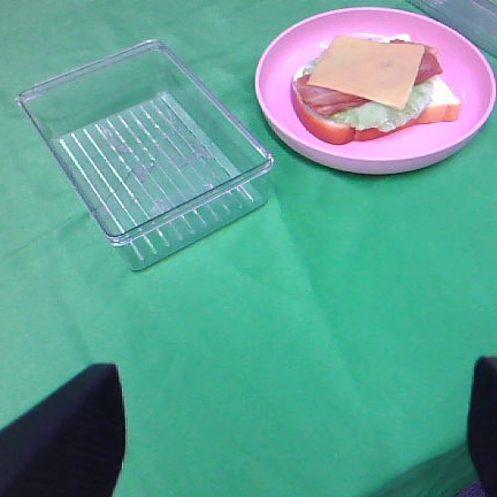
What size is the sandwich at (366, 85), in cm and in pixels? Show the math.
Real span ≈ 13.4 cm
Opposite edges: (293, 102), (441, 68)
Apparent span = √((441 - 293)² + (102 - 68)²) = 152 px
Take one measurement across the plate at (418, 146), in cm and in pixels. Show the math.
Real span ≈ 20.8 cm
Opposite edges: (255, 90), (495, 90)
Apparent span = 495 - 255 = 240 px
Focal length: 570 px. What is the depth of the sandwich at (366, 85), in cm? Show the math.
Depth = focal length × real span / apparent span = 570 × 13.4 / 152 = 50.2 cm
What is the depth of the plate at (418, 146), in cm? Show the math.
Depth = focal length × real span / apparent span = 570 × 20.8 / 240 = 49.4 cm
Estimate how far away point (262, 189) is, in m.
0.444
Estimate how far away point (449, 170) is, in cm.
47.9
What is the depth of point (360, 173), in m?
0.478
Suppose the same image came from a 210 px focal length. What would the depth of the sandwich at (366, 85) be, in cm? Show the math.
Depth = focal length × real span / apparent span = 210 × 13.4 / 152 = 18.5 cm
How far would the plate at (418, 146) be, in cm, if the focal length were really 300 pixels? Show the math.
Depth = focal length × real span / apparent span = 300 × 20.8 / 240 = 26.0 cm
